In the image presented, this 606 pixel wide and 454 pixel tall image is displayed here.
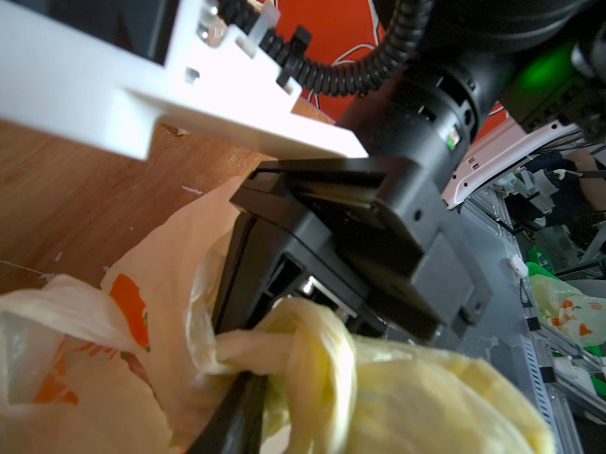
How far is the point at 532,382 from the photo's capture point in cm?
53.2

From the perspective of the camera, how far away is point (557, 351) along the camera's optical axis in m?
0.637

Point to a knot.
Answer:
(311, 346)

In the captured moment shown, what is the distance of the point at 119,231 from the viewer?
30.2 centimetres

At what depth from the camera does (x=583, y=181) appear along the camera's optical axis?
1.092 metres

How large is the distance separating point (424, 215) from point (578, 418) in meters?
0.863

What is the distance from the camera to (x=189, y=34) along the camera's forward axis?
6.0 cm

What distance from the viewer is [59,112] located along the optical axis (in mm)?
53

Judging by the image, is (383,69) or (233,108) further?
(383,69)

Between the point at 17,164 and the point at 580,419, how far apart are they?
1.081m

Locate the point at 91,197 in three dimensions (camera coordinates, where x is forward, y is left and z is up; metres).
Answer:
(0.304, 0.251, 0.033)

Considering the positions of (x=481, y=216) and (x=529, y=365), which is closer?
(x=529, y=365)

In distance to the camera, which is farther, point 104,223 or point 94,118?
point 104,223

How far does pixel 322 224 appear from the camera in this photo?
0.088 metres

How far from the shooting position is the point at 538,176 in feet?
3.805

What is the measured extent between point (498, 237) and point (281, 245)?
932mm

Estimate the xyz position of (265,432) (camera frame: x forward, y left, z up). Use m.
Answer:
(0.081, 0.012, -0.059)

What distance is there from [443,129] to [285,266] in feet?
0.268
